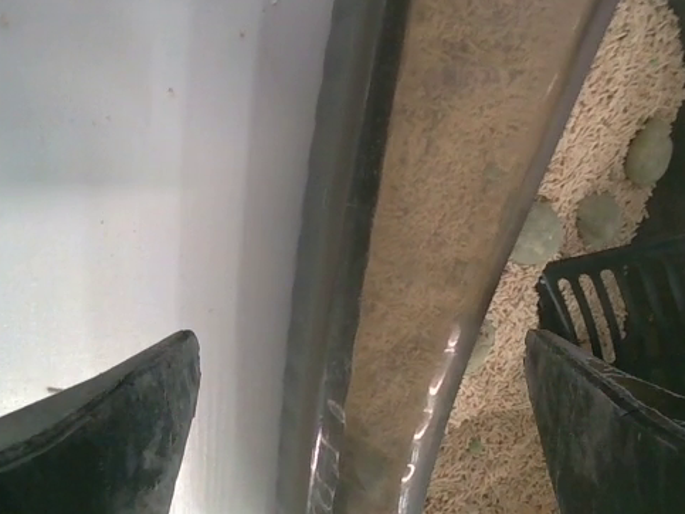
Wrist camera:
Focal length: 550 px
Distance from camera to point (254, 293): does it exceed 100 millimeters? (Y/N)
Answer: Y.
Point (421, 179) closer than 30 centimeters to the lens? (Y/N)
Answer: Y.
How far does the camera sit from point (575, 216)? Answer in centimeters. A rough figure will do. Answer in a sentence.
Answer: The camera sees point (575, 216) at a depth of 29 centimeters.
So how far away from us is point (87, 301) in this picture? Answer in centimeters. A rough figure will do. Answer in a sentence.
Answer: From where the picture was taken, point (87, 301) is about 19 centimeters away.
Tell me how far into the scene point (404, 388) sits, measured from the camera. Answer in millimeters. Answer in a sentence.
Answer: The estimated depth of point (404, 388) from the camera is 158 millimeters.
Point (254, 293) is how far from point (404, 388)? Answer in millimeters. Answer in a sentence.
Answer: In the real scene, point (404, 388) and point (254, 293) are separated by 83 millimeters, point to point.
